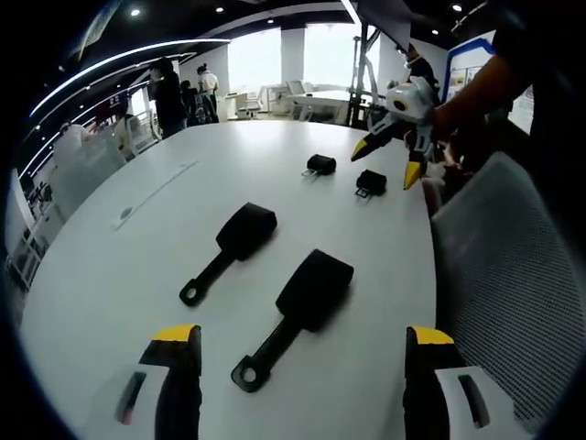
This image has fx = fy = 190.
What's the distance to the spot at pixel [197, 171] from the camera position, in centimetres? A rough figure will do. 39 centimetres
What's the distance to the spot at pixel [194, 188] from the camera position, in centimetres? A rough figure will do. 34 centimetres
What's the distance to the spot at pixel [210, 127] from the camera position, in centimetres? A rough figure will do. 74 centimetres
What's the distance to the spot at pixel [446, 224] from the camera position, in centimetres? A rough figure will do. 25 centimetres
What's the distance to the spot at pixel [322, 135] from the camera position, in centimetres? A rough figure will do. 56 centimetres
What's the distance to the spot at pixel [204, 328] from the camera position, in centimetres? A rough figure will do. 16 centimetres
